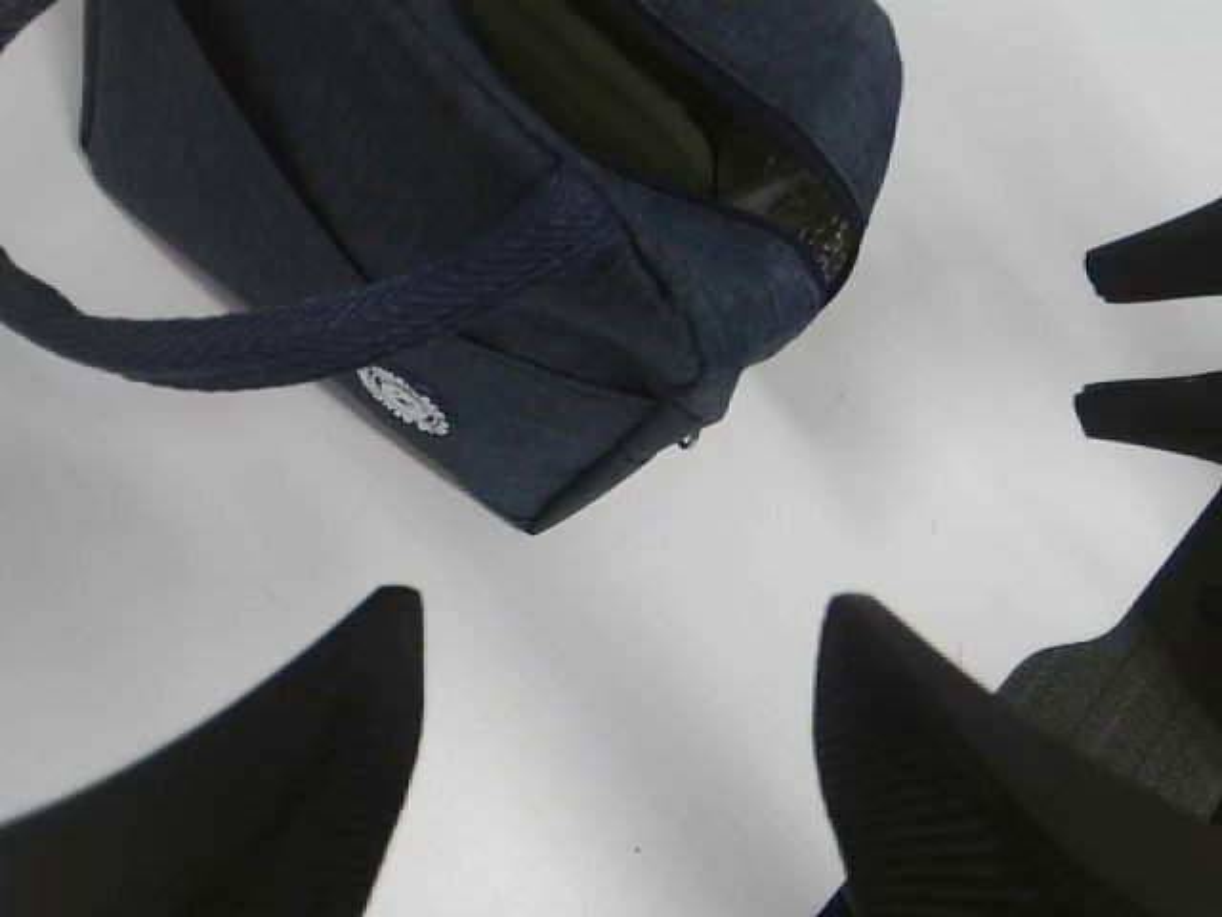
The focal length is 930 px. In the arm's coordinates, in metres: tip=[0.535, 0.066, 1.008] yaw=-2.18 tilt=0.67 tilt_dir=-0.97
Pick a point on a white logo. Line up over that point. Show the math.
White logo: pixel (401, 400)
Where the gripper would land: (448, 683)
Error right in the image ≈ -0.026 m
Error up in the image ≈ 0.081 m
Image right, in the arm's axes = (cos(yaw), sin(yaw)) = (cos(-2.18), sin(-2.18)) = (-0.572, -0.820)
Image up, in the arm's axes = (-sin(yaw), cos(yaw)) = (0.820, -0.572)
Move = error right × image right + error up × image up = -0.026 × (-0.572, -0.820) + 0.081 × (0.820, -0.572) = (0.081, -0.025) m
Goal = tip + move = (0.535, 0.066) + (0.081, -0.025) = (0.616, 0.041) m
Distance to move = √(0.081² + (-0.025)²) = 0.085 m
Lined up before moving (within 0.02 m)? 0.085 ≥ 0.02, so no
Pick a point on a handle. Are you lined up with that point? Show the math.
Handle: pixel (325, 335)
Where the gripper would land: (448, 683)
Error right in the image ≈ -0.044 m
Error up in the image ≈ 0.054 m
Image right, in the arm's axes = (cos(yaw), sin(yaw)) = (cos(-2.18), sin(-2.18)) = (-0.572, -0.820)
Image up, in the arm's axes = (-sin(yaw), cos(yaw)) = (0.820, -0.572)
Move = error right × image right + error up × image up = -0.044 × (-0.572, -0.820) + 0.054 × (0.820, -0.572) = (0.069, 0.005) m
Goal = tip + move = (0.535, 0.066) + (0.069, 0.005) = (0.604, 0.071) m
Distance to move = √(0.069² + 0.005²) = 0.069 m
Lined up (within 0.02 m)? 0.069 ≥ 0.02, so no
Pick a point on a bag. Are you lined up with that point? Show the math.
Bag: pixel (527, 220)
Where the gripper would land: (448, 683)
Error right in the image ≈ -0.012 m, after correcting for the viewing angle (in raw pixels, the point is right of the landing spot)
Error up in the image ≈ 0.075 m
Image right, in the arm's axes = (cos(yaw), sin(yaw)) = (cos(-2.18), sin(-2.18)) = (-0.572, -0.820)
Image up, in the arm's axes = (-sin(yaw), cos(yaw)) = (0.820, -0.572)
Move = error right × image right + error up × image up = -0.012 × (-0.572, -0.820) + 0.075 × (0.820, -0.572) = (0.068, -0.033) m
Goal = tip + move = (0.535, 0.066) + (0.068, -0.033) = (0.603, 0.033) m
Distance to move = √(0.068² + (-0.033)²) = 0.076 m
Lined up (within 0.02 m)? 0.076 ≥ 0.02, so no
